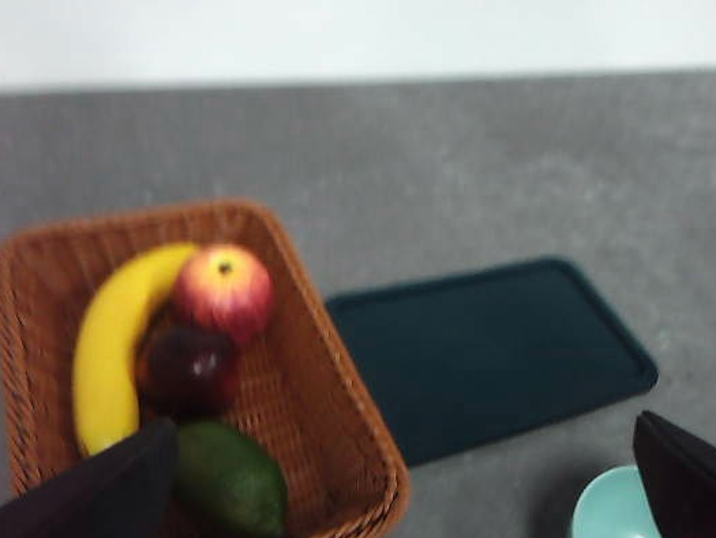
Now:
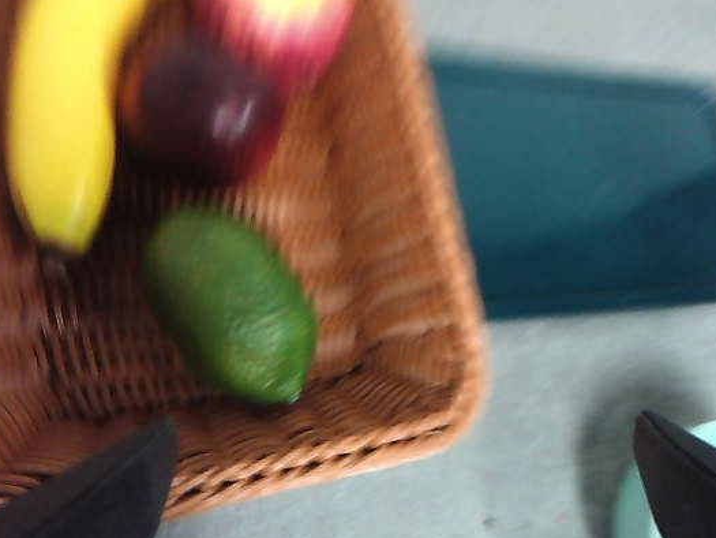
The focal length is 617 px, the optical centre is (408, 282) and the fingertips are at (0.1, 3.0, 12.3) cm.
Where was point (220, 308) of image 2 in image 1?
[211, 472]
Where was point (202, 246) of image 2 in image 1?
[195, 437]
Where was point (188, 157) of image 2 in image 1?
[182, 394]
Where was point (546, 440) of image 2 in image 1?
out of view
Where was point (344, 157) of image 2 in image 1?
[291, 376]
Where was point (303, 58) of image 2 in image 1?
[245, 317]
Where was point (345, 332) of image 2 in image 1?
[317, 493]
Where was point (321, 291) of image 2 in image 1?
[293, 467]
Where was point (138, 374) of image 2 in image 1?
out of view
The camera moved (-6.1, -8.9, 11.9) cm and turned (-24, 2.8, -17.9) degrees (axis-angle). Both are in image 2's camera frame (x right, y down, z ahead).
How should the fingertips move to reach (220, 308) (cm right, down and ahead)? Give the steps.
Same point in image 1: (211, 472)
Lens distortion: small
Without the rotation = (211, 472) rotated by (24, -2.8, 17.9) degrees = (172, 138)
Disparity in y = 138 - 308 = -170 px
Pixels from centre = 138 - 282 = -144 px
Depth = (focal length * move down - pixels from centre * move ahead) / disparity = (617 * (-8.9) - (-144) * 11.9) / (-170) = (-5491.3 - (-1713.6)) / (-170) = -3777.7 / (-170) = 22.2 cm
Right of the camera = (x - centre x) * depth / focal length = (220 - 408) * 22.2 / 617 = -6.8 cm
Down from the camera = (y - centre y) * depth / focal length = (308 - 282) * 22.2 / 617 = 0.9 cm
Offset = (right, down, depth) - fingertips = (-6.8, 0.9, 22.2) - (0.1, 3.0, 12.3) = (-6.9, -2.1, 9.9) cm
Would the fingertips close on that exact spot? no
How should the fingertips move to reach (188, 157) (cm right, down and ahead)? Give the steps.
Same point in image 1: (182, 394)
Lens distortion: small
Without the rotation = (182, 394) rotated by (24, -2.8, 17.9) degrees = (155, 49)
Disparity in y = 49 - 157 = -108 px
Pixels from centre = 49 - 282 = -233 px
Depth = (focal length * move down - pixels from centre * move ahead) / disparity = (617 * (-8.9) - (-233) * 11.9) / (-108) = (-5491.3 - (-2772.7)) / (-108) = -2718.6 / (-108) = 25.2 cm
Right of the camera = (x - centre x) * depth / focal length = (188 - 408) * 25.2 / 617 = -9.0 cm
Down from the camera = (y - centre y) * depth / focal length = (157 - 282) * 25.2 / 617 = -5.1 cm
Offset = (right, down, depth) - fingertips = (-9.0, -5.1, 25.2) - (0.1, 3.0, 12.3) = (-9.1, -8.1, 12.9) cm
Would the fingertips close on that exact spot? no
